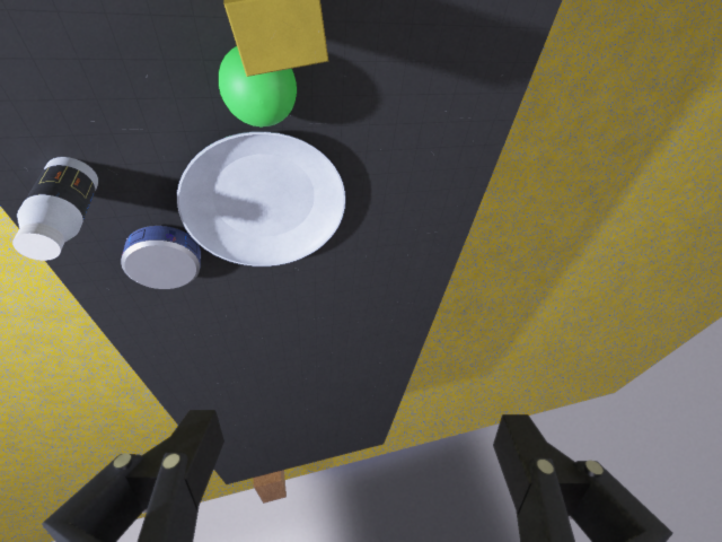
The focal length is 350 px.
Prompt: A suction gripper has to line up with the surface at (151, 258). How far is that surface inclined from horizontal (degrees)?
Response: 0

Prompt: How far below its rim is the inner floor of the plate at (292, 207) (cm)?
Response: 2.1

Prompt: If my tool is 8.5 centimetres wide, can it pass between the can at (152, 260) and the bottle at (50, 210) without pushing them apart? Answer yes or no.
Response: No.

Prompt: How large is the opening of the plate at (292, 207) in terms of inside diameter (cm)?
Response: 18.9

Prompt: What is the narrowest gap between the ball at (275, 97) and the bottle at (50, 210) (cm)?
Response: 16.3

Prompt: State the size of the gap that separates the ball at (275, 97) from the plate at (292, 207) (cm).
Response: 1.5

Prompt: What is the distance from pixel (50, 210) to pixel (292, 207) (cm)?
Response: 23.8

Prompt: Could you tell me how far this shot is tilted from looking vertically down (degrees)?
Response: 50

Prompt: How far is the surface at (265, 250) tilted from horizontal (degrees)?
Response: 26

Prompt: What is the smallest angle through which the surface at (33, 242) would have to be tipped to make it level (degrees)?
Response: 0

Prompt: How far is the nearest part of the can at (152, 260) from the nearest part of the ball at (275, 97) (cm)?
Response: 17.6

